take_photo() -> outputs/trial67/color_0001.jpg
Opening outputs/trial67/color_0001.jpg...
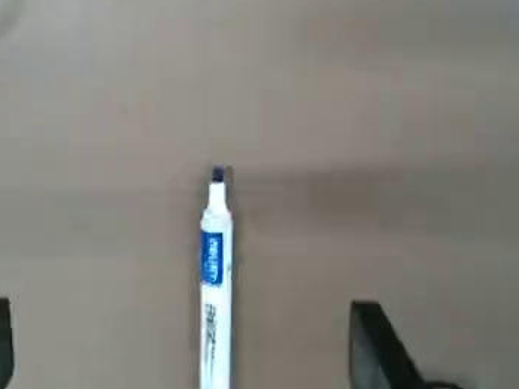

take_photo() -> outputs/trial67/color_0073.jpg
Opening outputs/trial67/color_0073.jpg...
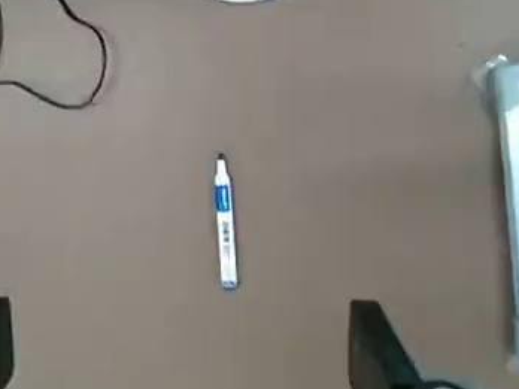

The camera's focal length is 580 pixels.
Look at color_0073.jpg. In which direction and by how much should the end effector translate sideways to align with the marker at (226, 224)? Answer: Right: 1.3 centimetres
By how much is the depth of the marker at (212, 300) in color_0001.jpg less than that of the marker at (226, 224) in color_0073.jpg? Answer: 28.4 centimetres
